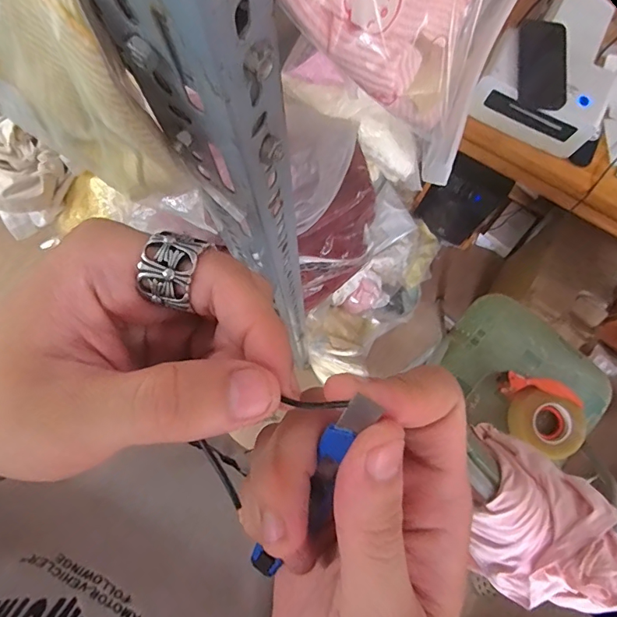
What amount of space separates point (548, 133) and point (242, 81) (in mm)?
834

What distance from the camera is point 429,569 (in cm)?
13.6

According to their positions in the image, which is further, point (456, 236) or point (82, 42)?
point (456, 236)

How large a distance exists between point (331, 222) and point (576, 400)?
0.731 meters

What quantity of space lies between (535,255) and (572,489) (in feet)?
2.804

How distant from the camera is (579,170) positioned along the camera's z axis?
865 mm

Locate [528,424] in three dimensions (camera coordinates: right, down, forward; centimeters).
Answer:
(48.6, 25.7, 99.0)

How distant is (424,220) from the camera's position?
56.24 inches

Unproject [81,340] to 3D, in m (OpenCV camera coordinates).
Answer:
(-0.067, 0.009, 0.132)

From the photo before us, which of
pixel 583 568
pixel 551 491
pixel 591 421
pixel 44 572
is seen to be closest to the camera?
pixel 44 572

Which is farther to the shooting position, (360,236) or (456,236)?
(456,236)

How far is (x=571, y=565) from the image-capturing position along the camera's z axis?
56.4 centimetres

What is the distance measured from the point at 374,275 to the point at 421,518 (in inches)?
47.56

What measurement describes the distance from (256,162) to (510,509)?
58.0cm

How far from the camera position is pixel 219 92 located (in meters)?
0.172

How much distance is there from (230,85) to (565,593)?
0.722m

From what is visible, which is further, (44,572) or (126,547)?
(126,547)

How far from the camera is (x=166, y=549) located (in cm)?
30.6

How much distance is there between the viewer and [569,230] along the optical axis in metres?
1.240

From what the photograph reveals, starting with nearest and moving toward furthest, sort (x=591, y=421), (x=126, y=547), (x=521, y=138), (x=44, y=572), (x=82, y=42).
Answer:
(x=82, y=42)
(x=44, y=572)
(x=126, y=547)
(x=521, y=138)
(x=591, y=421)

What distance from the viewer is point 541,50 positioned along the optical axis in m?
0.794

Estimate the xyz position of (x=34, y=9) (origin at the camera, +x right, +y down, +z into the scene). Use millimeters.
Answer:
(-100, -110, 164)

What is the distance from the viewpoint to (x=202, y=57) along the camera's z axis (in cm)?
15.8
